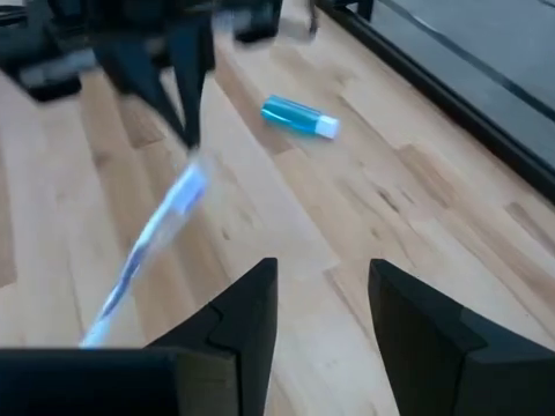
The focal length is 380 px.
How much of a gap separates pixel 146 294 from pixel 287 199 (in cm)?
16.0

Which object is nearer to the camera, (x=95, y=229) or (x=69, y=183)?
(x=95, y=229)

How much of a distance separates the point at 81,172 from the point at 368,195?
12.17 inches

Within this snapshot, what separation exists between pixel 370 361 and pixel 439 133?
11.14 inches

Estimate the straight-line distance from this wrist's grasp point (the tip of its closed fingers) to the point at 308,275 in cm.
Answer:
22.9

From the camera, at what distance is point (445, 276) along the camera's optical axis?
1.077 ft

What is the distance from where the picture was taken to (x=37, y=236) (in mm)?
365

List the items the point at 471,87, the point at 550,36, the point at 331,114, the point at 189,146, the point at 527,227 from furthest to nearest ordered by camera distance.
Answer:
the point at 550,36
the point at 471,87
the point at 331,114
the point at 527,227
the point at 189,146

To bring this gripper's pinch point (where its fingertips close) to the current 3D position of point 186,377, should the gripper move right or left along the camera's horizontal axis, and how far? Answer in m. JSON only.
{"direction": "left", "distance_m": 0.023}

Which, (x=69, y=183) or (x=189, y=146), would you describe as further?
(x=69, y=183)

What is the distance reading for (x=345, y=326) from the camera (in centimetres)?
30.4

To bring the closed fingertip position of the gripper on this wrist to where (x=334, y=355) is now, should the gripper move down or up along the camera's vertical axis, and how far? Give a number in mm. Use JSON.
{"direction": "down", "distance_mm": 96}

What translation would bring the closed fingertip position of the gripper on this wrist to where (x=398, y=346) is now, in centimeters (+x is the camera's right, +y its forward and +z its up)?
(1.3, -2.6, -1.2)

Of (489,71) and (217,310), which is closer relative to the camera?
(217,310)

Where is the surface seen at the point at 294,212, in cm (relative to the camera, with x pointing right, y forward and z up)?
(1.7, 37.5, -0.4)

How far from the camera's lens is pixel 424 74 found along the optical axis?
48.1 centimetres

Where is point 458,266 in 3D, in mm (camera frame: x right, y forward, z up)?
(164, 334, -53)

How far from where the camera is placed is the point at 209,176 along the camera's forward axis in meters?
0.406

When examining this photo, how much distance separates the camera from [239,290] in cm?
8.2

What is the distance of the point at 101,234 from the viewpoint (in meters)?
0.365

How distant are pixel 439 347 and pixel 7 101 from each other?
1.942 ft

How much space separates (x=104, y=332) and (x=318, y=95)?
0.361 m

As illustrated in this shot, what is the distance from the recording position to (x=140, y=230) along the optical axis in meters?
0.366

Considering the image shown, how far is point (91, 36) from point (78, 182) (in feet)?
0.686

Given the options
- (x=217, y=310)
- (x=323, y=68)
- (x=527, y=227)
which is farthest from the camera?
(x=323, y=68)

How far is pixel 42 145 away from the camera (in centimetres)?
44.1

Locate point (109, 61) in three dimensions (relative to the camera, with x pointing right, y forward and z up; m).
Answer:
(-0.104, 0.234, 0.090)
